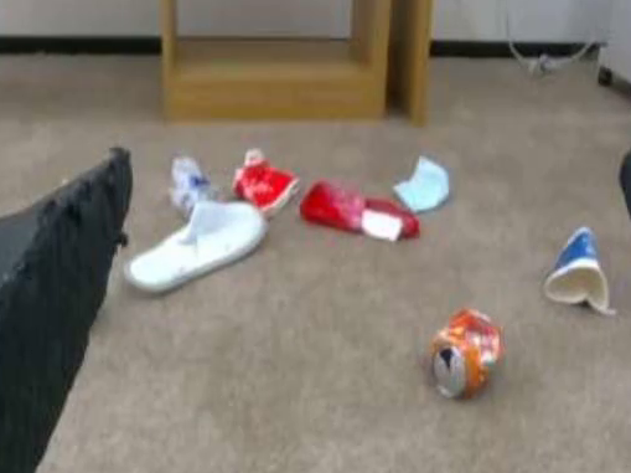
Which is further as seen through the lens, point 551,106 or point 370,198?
point 551,106

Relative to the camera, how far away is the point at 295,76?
5.021 ft

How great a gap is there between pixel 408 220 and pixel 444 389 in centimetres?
35.5

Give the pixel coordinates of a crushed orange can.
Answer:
(466,351)

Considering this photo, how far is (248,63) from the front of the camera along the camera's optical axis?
1598mm

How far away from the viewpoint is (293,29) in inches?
80.88

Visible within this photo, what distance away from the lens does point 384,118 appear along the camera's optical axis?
1602 mm

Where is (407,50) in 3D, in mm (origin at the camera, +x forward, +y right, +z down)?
(1570, 249, -379)

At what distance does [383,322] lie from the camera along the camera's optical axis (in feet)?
2.930

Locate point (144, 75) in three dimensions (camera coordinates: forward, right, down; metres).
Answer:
(1.841, -0.534, -0.381)

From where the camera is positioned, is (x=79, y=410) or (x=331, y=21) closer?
(x=79, y=410)

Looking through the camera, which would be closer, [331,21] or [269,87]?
[269,87]

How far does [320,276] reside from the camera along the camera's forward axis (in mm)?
980

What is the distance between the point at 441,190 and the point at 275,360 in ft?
1.776

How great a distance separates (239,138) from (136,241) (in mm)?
460

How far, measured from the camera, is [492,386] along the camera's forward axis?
2.604ft

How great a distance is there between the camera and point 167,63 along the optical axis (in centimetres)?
147.3

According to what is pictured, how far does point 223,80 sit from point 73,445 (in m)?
0.936
